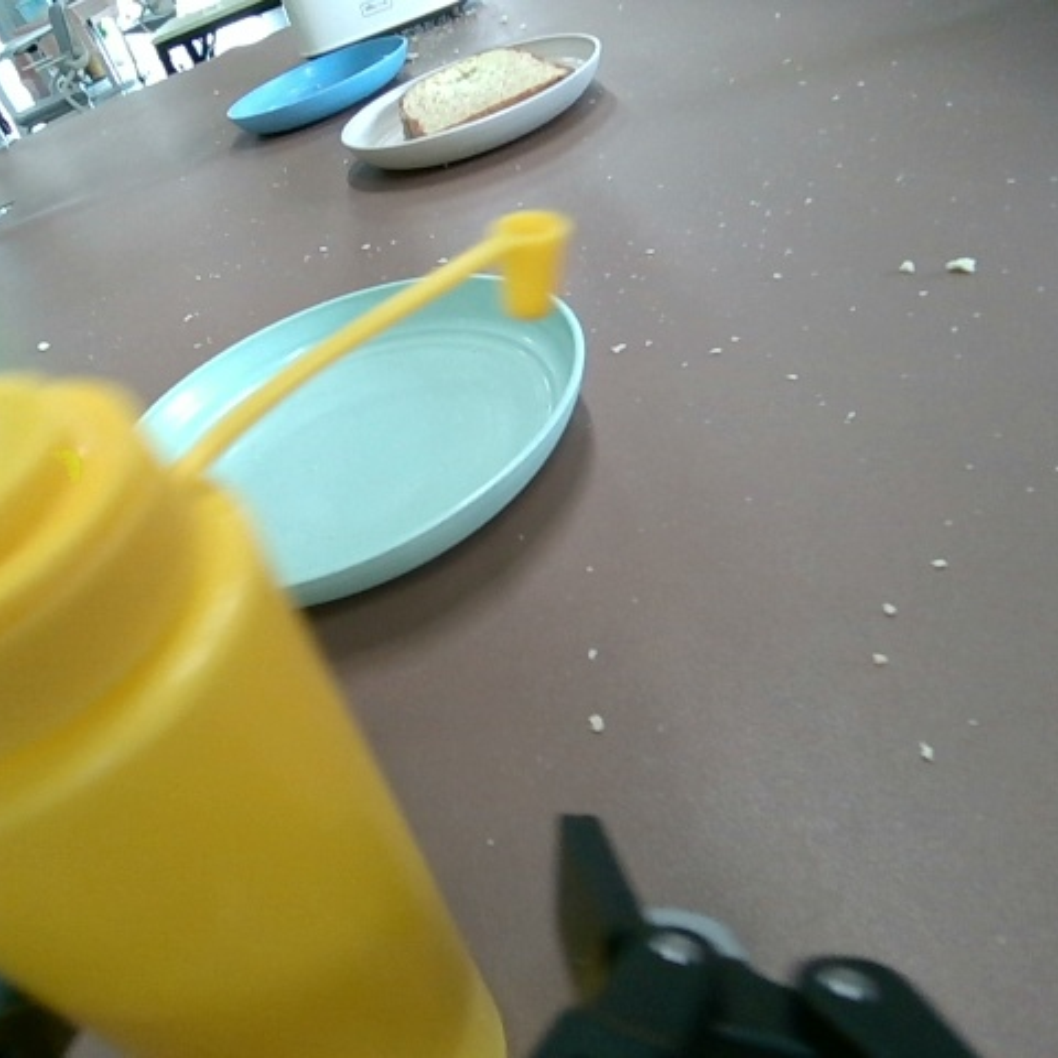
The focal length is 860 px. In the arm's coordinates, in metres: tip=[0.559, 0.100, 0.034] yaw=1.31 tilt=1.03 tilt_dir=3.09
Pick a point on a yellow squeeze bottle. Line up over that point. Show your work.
Yellow squeeze bottle: at (45, 695)
Spot straight below the gripper: (423, 934)
Error right in the picture: about 0.014 m, after correcting for the viewing angle (in raw pixels, the point is left of the landing spot)
Error up in the picture: about -0.043 m, after correcting for the viewing angle (in raw pixels, the point is above the landing spot)
Picture right, in the arm's axes = (cos(yaw), sin(yaw)) = (cos(1.31), sin(1.31)) = (0.258, 0.966)
Picture up, in the arm's axes = (-sin(yaw), cos(yaw)) = (-0.966, 0.258)
Move = error right * picture right + error up * picture up = 0.014 * (0.258, 0.966) + (-0.043) * (-0.966, 0.258) = (0.045, 0.002) m
New position = tip + move = (0.559, 0.100) + (0.045, 0.002) = (0.604, 0.102) m
Length of the move = sqrt(0.045^2 + 0.002^2) = 0.045 m
Already lined up (within 0.02 m)? 0.045 >= 0.02, so no
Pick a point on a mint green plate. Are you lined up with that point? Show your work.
Mint green plate: at (422, 430)
Spot straight below the gripper: (423, 934)
Error right in the picture: about 0.006 m
Error up in the picture: about 0.193 m
Picture right, in the arm's axes = (cos(yaw), sin(yaw)) = (cos(1.31), sin(1.31)) = (0.258, 0.966)
Picture up, in the arm's axes = (-sin(yaw), cos(yaw)) = (-0.966, 0.258)
Move = error right * picture right + error up * picture up = 0.006 * (0.258, 0.966) + 0.193 * (-0.966, 0.258) = (-0.185, 0.056) m
New position = tip + move = (0.559, 0.100) + (-0.185, 0.056) = (0.374, 0.156) m
Length of the move = sqrt((-0.185)^2 + 0.056^2) = 0.193 m
Lined up (within 0.02 m)? 0.193 >= 0.02, so no
